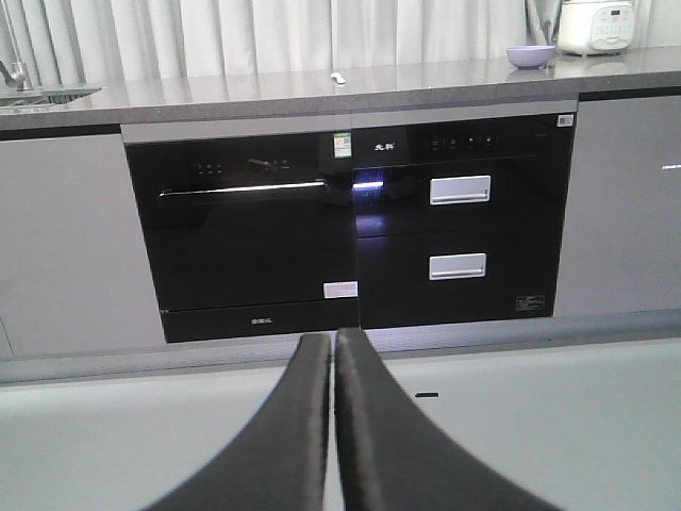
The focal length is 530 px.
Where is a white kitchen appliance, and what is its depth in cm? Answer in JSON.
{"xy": [597, 27], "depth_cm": 169.7}
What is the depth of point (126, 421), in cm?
146.5
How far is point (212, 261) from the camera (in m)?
1.510
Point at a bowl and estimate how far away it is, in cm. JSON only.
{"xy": [526, 58], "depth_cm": 151.1}
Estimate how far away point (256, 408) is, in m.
1.479
